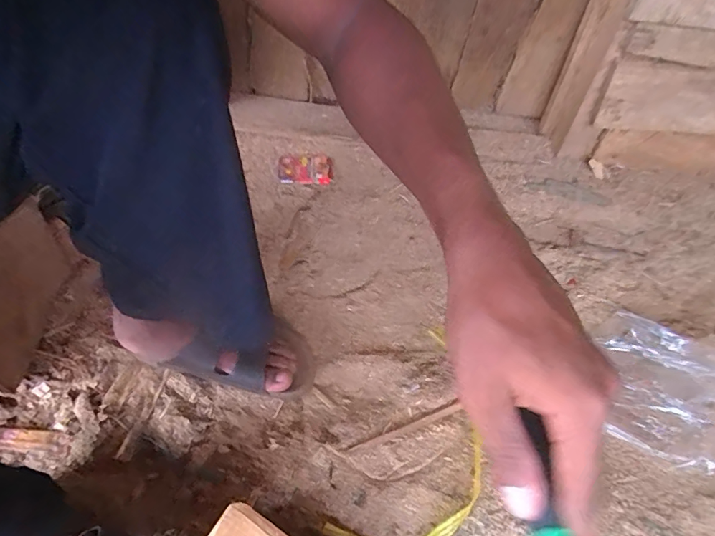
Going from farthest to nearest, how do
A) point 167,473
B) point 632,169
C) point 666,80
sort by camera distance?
point 632,169, point 666,80, point 167,473

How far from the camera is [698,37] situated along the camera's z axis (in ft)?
2.145

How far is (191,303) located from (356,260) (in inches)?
13.33

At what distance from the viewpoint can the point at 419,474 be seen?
49.3cm

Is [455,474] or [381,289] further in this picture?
[381,289]

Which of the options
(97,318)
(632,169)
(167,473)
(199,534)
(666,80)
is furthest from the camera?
(632,169)

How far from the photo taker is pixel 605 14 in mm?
686

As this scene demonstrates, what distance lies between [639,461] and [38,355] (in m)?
0.765

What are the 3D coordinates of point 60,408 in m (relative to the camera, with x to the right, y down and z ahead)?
(-0.366, 0.174, 0.544)

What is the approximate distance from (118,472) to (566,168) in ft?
2.938

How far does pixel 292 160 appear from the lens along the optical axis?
2.716 ft

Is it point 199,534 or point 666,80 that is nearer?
point 199,534

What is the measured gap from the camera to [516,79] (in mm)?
936

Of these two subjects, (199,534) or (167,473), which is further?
(167,473)

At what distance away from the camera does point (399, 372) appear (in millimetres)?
574

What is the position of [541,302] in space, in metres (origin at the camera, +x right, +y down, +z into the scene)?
(0.086, 0.016, 0.198)

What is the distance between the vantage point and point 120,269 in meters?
0.389

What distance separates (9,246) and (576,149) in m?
0.911

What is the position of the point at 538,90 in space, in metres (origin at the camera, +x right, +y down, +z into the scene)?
(0.382, -0.370, 0.901)

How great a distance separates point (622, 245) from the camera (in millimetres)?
756

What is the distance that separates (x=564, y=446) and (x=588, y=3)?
2.605ft

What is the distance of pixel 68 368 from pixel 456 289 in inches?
22.19

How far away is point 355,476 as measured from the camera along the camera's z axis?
48.6 cm
